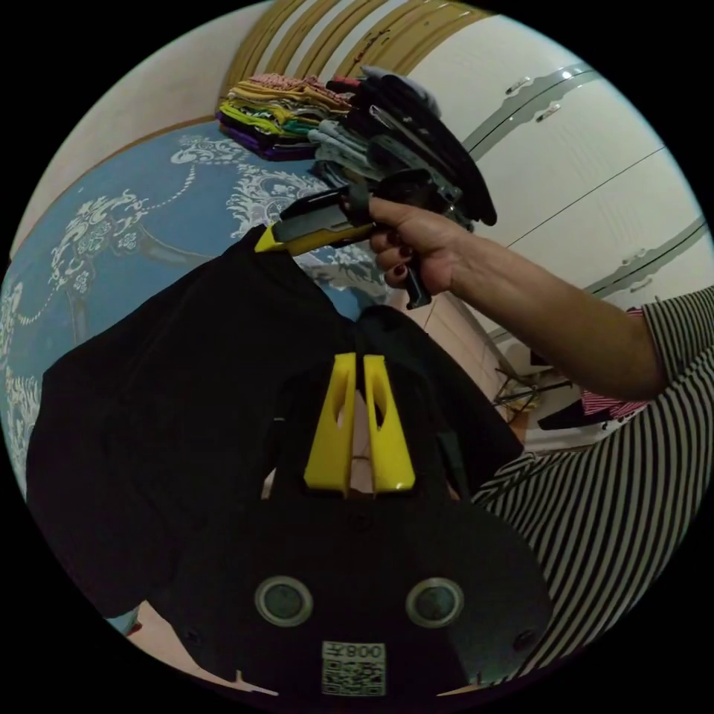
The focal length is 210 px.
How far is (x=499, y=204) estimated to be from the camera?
2.930ft

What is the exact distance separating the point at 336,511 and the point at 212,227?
0.449 meters

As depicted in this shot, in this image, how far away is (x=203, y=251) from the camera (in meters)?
0.255

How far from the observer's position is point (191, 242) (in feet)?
0.808

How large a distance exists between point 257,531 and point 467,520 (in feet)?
0.192

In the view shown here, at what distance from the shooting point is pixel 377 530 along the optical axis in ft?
0.146

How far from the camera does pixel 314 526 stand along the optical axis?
0.045 m

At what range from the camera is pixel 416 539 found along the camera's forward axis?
4.2 centimetres

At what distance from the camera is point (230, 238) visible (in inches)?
11.18

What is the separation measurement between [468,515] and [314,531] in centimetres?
4.3

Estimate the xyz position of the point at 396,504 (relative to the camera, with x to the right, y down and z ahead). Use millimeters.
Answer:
(10, 40, 51)

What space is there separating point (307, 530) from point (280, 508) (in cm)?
1.1

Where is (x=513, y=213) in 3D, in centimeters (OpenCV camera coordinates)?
(94.8, -93.9, 88.2)

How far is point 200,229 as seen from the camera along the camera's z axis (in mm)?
258

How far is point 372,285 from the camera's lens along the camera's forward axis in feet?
1.298

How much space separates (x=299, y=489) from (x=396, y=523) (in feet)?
0.107

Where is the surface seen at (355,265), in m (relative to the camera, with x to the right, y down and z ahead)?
(-0.013, -0.197, 0.391)
